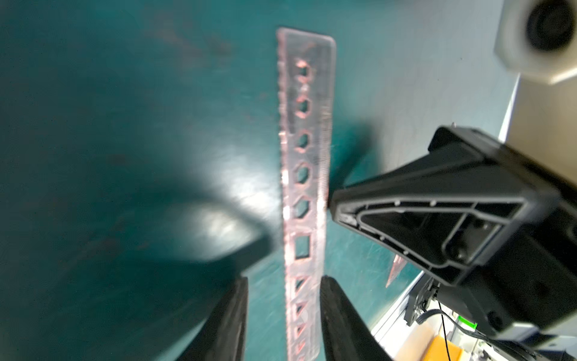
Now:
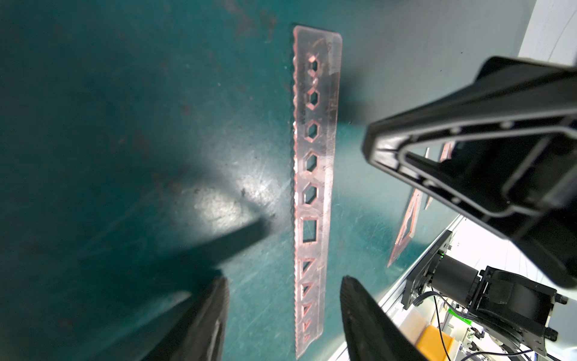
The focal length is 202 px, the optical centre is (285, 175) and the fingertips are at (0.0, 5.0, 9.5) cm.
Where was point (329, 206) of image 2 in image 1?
[324, 220]
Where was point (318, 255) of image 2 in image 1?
[312, 272]
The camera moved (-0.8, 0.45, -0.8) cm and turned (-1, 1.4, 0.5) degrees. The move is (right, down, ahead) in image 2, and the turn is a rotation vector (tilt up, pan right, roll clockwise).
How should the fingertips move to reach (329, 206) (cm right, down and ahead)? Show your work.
Same point in image 1: (324, 220)
Lens distortion: small
Without the rotation = (324, 220) rotated by (1, -1.4, -0.5) degrees = (319, 216)
Disparity in x = 319 - 329 = -10 px
Pixels from centre = 319 - 285 = 34 px
Depth = (focal length * move right - pixels from centre * move ahead) / disparity = (202 * (-0.8) - 34 * (-0.8)) / (-10) = (-161.6 - (-27.2)) / (-10) = -134.4 / (-10) = 13.4 cm
Right of the camera ~ 2.9 cm
Down from the camera ~ 1.9 cm
Offset = (right, down, depth) - fingertips = (2.9, 1.9, 13.4) - (0.0, 5.0, 9.5) = (2.9, -3.1, 3.9) cm
Between the fingers? no
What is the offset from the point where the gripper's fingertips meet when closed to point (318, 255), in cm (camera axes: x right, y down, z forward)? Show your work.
Same point in image 1: (312, 272)
Lens distortion: small
Without the rotation = (312, 272) rotated by (1, -1.4, -0.5) degrees = (308, 267)
Disparity in y = 267 - 255 = 12 px
Pixels from centre = 267 - 175 = 92 px
Depth = (focal length * move down - pixels from centre * move ahead) / disparity = (202 * 0.45 - 92 * (-0.8)) / 12 = (90.9 - (-73.6)) / 12 = 164.5 / 12 = 13.7 cm
Right of the camera ~ 2.2 cm
Down from the camera ~ 5.1 cm
Offset = (right, down, depth) - fingertips = (2.2, 5.1, 13.7) - (0.0, 5.0, 9.5) = (2.2, 0.1, 4.2) cm
Between the fingers? no
